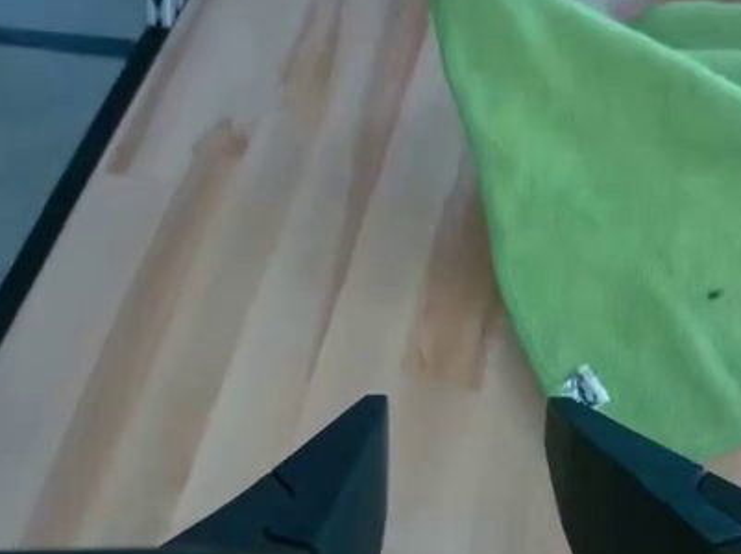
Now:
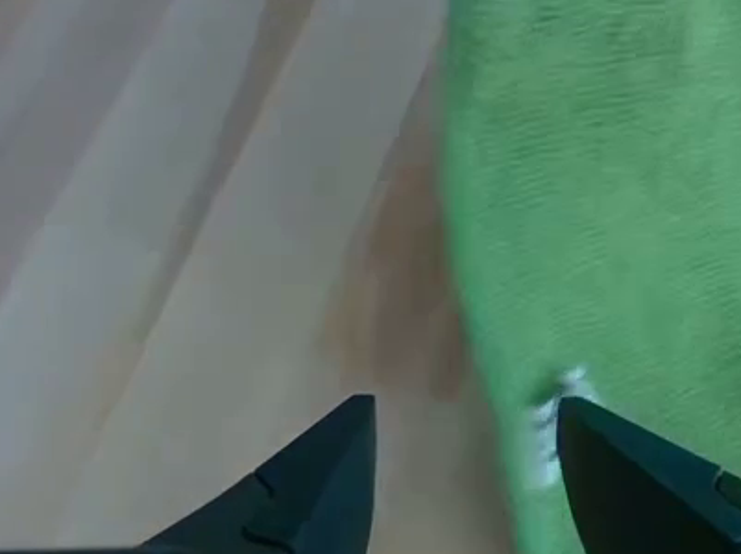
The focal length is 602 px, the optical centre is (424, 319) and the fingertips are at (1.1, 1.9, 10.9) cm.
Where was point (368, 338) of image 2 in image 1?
[430, 352]
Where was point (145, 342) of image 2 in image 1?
[316, 373]
